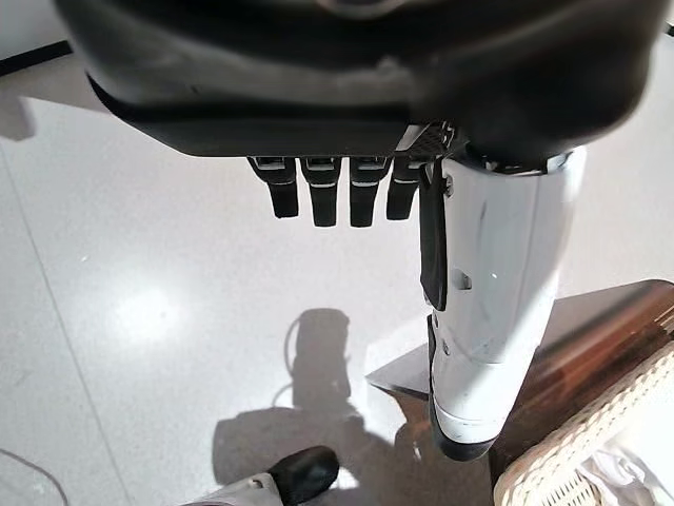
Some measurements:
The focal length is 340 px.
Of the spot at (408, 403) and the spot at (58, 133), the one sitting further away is the spot at (58, 133).
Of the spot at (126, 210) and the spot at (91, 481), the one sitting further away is the spot at (126, 210).
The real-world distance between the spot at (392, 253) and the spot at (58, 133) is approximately 69 cm.
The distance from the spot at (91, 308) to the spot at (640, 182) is 101 cm.
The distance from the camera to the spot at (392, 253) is 61 cm.
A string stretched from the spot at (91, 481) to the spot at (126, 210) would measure 43 cm.
